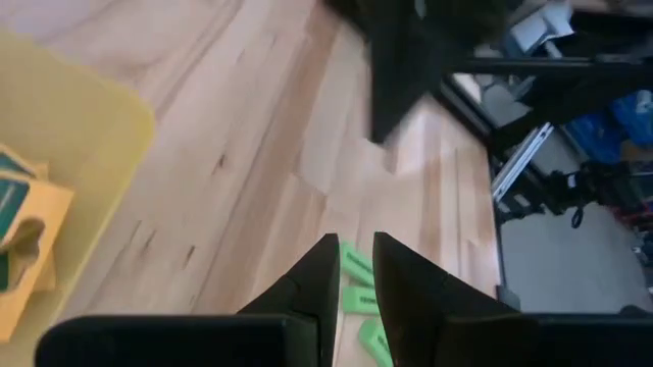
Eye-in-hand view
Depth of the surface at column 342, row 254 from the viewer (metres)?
0.302 metres
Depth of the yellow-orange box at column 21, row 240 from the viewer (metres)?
0.147 metres
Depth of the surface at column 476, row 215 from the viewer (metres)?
0.505 metres
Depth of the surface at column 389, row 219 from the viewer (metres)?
0.368 metres
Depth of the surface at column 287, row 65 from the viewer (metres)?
0.355 metres
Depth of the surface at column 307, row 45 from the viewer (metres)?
0.393 metres
